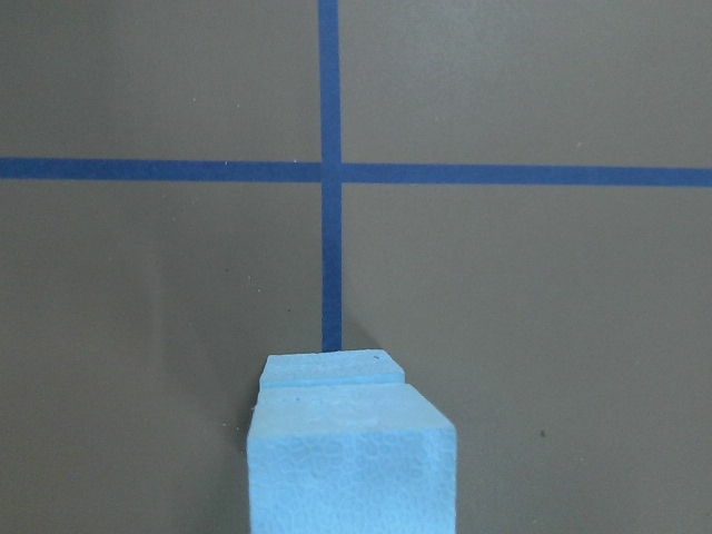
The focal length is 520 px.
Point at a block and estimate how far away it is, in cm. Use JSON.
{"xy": [349, 458], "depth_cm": 15.4}
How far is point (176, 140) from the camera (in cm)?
25.1
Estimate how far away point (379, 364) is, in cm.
22.6
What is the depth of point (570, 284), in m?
0.274
